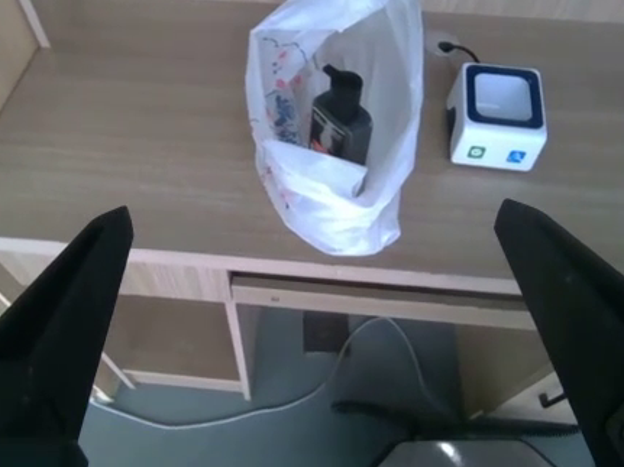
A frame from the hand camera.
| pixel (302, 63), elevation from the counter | 40 millimetres |
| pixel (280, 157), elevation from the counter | 99 millimetres |
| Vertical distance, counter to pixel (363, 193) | 80 millimetres |
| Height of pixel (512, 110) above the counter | 59 millimetres |
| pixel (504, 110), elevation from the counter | 59 millimetres |
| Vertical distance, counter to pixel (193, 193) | 0 millimetres |
